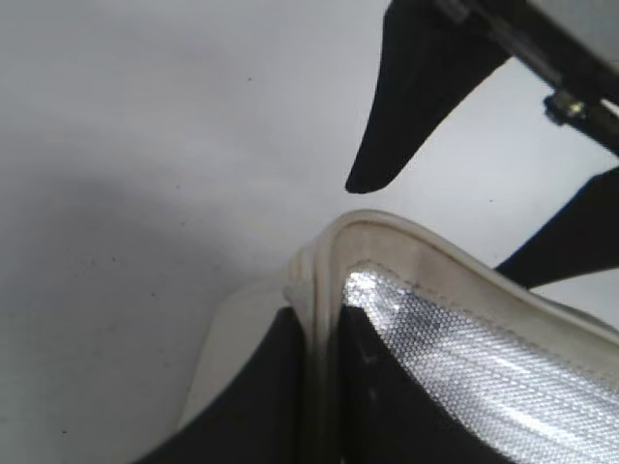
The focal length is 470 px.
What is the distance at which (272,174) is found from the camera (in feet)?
0.890

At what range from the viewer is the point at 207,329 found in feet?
0.805

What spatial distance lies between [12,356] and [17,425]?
0.031m

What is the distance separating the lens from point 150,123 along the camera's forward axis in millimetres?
261

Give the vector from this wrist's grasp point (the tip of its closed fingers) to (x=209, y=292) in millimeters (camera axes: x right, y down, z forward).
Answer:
(-55, 5, 130)

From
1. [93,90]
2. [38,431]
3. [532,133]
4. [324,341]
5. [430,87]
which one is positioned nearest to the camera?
[324,341]

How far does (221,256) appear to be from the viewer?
0.255 meters

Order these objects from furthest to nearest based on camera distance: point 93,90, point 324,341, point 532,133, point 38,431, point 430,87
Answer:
point 532,133 > point 93,90 > point 38,431 > point 430,87 > point 324,341

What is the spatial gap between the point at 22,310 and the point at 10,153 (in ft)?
0.259

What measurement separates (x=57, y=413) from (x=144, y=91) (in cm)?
16.8

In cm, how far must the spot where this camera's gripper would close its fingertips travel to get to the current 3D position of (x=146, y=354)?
14.7

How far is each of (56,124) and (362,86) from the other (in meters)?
0.175

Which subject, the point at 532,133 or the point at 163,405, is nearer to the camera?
the point at 163,405

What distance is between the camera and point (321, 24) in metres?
0.300

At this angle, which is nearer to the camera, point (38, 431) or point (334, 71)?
point (38, 431)

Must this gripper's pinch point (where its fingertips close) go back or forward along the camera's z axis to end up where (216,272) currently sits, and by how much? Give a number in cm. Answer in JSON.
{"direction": "forward", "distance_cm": 13.2}

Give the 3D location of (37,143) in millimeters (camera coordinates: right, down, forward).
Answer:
(-139, -37, 245)

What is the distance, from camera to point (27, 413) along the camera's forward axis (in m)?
0.219

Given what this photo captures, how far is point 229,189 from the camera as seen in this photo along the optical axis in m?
0.264

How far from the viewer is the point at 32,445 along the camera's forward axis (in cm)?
21.7

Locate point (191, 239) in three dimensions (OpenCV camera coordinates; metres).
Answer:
(-0.063, 0.012, 0.253)

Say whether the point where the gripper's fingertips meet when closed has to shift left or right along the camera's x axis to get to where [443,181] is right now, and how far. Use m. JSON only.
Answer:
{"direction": "right", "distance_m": 0.081}

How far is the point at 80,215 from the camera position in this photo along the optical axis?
24.3cm

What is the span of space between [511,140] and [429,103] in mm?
193

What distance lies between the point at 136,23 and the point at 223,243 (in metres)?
0.134

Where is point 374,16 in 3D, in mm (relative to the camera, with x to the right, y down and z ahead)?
(42, -130, 311)

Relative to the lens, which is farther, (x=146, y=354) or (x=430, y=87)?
(x=146, y=354)
